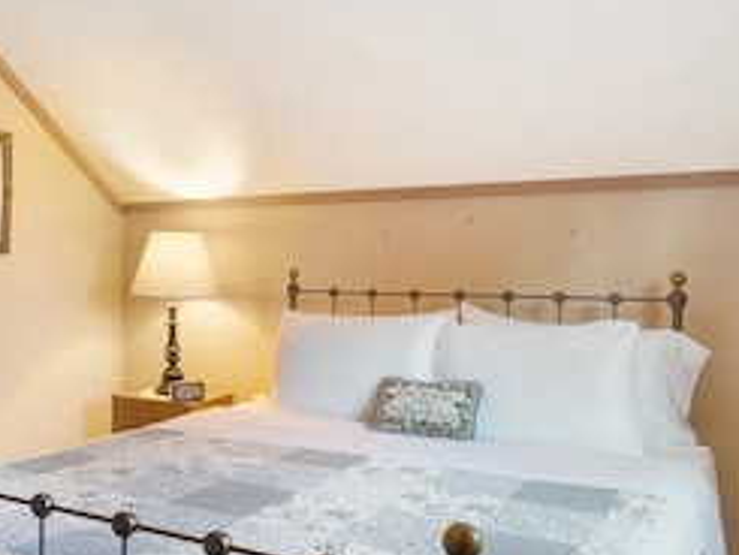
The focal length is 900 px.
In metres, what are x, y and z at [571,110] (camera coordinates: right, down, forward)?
(0.61, -0.54, 3.17)

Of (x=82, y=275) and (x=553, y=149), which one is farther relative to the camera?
(x=82, y=275)

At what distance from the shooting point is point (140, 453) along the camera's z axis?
2.50m

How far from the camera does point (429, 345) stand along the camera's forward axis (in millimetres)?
3200

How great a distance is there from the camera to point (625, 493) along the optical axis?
2.40 m

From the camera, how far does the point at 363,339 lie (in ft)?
10.6

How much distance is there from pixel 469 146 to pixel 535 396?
3.11ft

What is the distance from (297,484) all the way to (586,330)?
1.17 m

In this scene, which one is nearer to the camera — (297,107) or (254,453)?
(254,453)

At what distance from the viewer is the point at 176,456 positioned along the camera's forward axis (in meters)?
2.49

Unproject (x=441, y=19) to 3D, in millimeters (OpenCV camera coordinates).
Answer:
(194, -789, 2903)

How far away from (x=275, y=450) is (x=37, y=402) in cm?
152

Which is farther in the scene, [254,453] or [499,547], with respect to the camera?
[254,453]

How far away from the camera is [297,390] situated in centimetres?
325

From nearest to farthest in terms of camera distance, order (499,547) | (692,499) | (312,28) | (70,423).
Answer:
1. (499,547)
2. (692,499)
3. (312,28)
4. (70,423)

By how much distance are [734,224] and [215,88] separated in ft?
5.84

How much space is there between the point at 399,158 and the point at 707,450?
4.54 feet

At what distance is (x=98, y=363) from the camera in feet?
13.3

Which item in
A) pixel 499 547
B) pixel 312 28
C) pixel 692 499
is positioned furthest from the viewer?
pixel 312 28

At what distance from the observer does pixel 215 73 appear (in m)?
3.29

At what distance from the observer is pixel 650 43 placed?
2.88 metres

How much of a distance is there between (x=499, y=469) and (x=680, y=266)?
114 cm

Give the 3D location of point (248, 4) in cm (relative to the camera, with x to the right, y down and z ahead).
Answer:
(-40, -89, 295)
